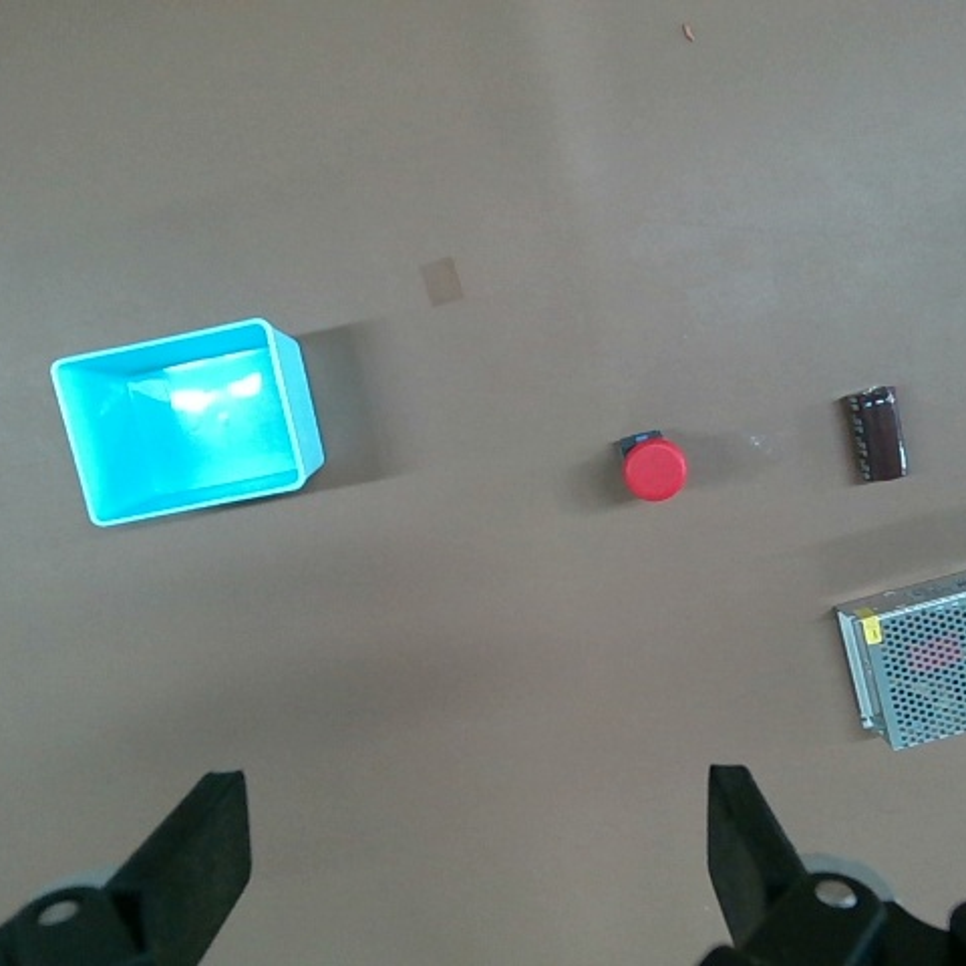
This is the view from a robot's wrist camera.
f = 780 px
[INFO] the red button sideways distance from gripper: 87 millimeters to the right.
[INFO] the red button camera depth: 481 millimeters.
[INFO] Vertical gripper aim correction toward the red button (wrist cam): Up.
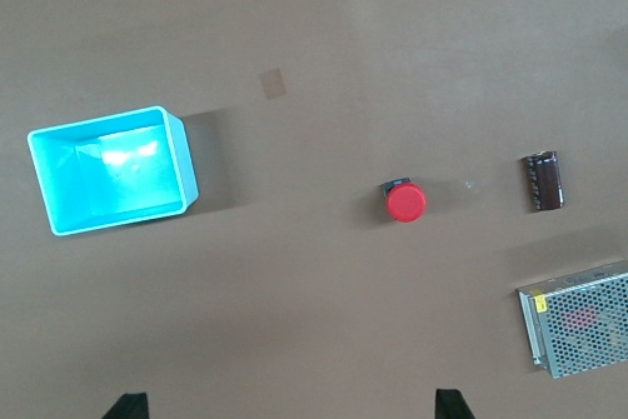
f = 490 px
[INFO] the red button sideways distance from gripper: 89 millimeters to the right.
[INFO] the red button camera depth: 477 millimeters.
[INFO] Vertical gripper aim correction toward the red button (wrist cam): Up.
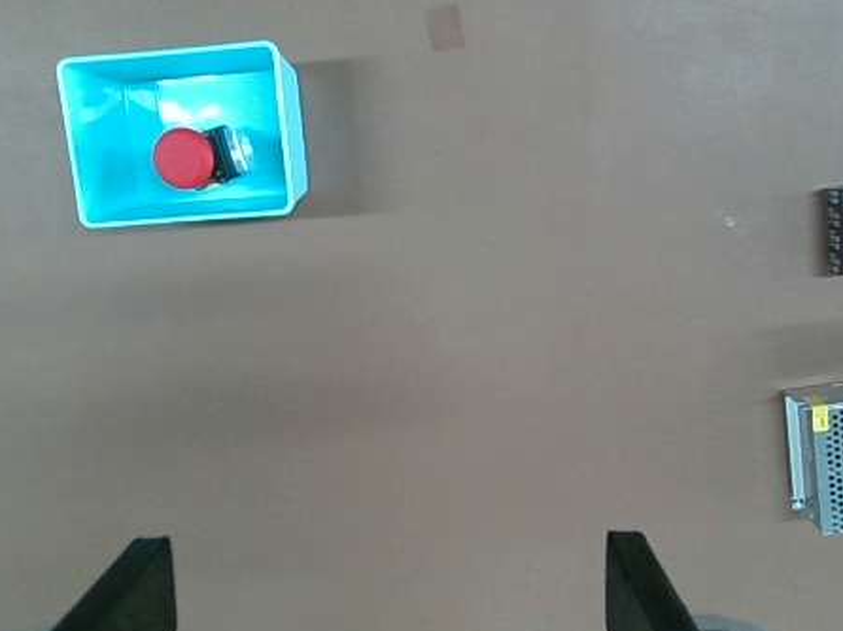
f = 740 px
[INFO] the red button sideways distance from gripper: 153 millimeters to the left.
[INFO] the red button camera depth: 465 millimeters.
[INFO] Vertical gripper aim correction toward the red button (wrist cam): Up.
